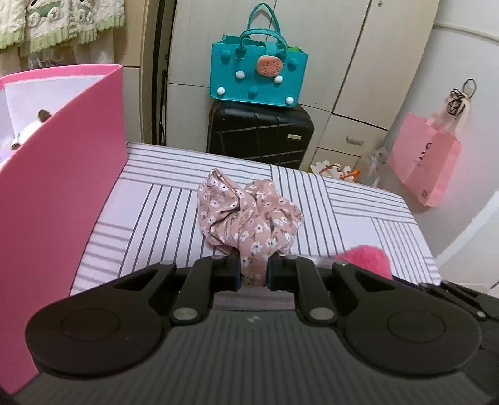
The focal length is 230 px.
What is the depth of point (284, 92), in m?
0.692
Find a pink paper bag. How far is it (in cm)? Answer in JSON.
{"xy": [424, 159], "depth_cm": 65.9}
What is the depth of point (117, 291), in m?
0.061
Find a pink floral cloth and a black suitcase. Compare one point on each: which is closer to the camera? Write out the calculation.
Pink floral cloth: at (249, 218), depth ≈ 13.1 cm
Black suitcase: at (260, 137), depth ≈ 73.8 cm
Compare the depths: 13.1 < 73.8
Answer: pink floral cloth
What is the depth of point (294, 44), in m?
0.718
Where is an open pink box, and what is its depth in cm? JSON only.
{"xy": [59, 174], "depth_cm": 10.5}
